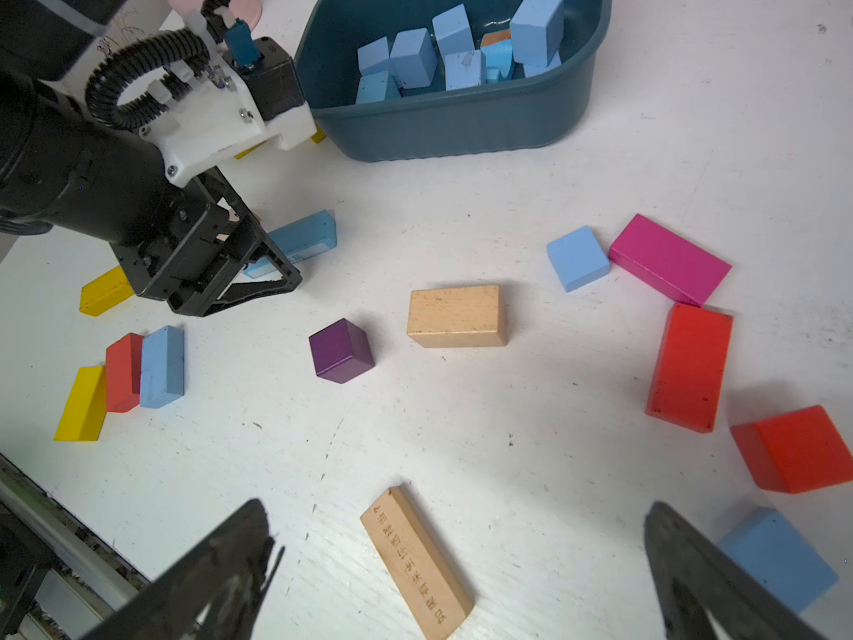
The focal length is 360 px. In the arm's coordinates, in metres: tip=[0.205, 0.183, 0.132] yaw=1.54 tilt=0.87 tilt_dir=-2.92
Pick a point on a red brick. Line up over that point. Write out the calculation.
Red brick: at (798, 458)
Going straight down, the gripper lands at: (519, 495)
Offset right in the image ≈ 0.128 m
Offset up in the image ≈ 0.018 m
Image right, in the arm's axes = (cos(yaw), sin(yaw)) = (cos(1.54), sin(1.54)) = (0.031, 1.000)
Image up, in the arm's axes = (-sin(yaw), cos(yaw)) = (-1.000, 0.031)
Move = offset right × image right + offset up × image up = 0.128 × (0.031, 1.000) + 0.018 × (-1.000, 0.031) = (-0.014, 0.129) m
New position = tip + move = (0.205, 0.183) + (-0.014, 0.129) = (0.191, 0.312) m
Length of the move = √((-0.014)² + 0.129²) = 0.130 m
Lined up before the move (within 0.02 m)? 0.130 ≥ 0.02, so no
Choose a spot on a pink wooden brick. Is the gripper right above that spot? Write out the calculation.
Pink wooden brick: at (666, 261)
Going straight down, the gripper lands at: (519, 495)
Offset right in the image ≈ 0.095 m
Offset up in the image ≈ 0.121 m
Image right, in the arm's axes = (cos(yaw), sin(yaw)) = (cos(1.54), sin(1.54)) = (0.031, 1.000)
Image up, in the arm's axes = (-sin(yaw), cos(yaw)) = (-1.000, 0.031)
Move = offset right × image right + offset up × image up = 0.095 × (0.031, 1.000) + 0.121 × (-1.000, 0.031) = (-0.118, 0.099) m
New position = tip + move = (0.205, 0.183) + (-0.118, 0.099) = (0.087, 0.282) m
Length of the move = √((-0.118)² + 0.099²) = 0.154 m
Lined up (within 0.02 m)? 0.154 ≥ 0.02, so no
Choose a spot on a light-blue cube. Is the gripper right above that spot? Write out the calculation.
Light-blue cube: at (762, 545)
Going straight down, the gripper lands at: (519, 495)
Offset right in the image ≈ 0.111 m
Offset up in the image ≈ -0.016 m
Image right, in the arm's axes = (cos(yaw), sin(yaw)) = (cos(1.54), sin(1.54)) = (0.031, 1.000)
Image up, in the arm's axes = (-sin(yaw), cos(yaw)) = (-1.000, 0.031)
Move = offset right × image right + offset up × image up = 0.111 × (0.031, 1.000) + (-0.016) × (-1.000, 0.031) = (0.019, 0.111) m
New position = tip + move = (0.205, 0.183) + (0.019, 0.111) = (0.224, 0.294) m
Length of the move = √(0.019² + 0.111²) = 0.113 m
Lined up (within 0.02 m)? 0.113 ≥ 0.02, so no
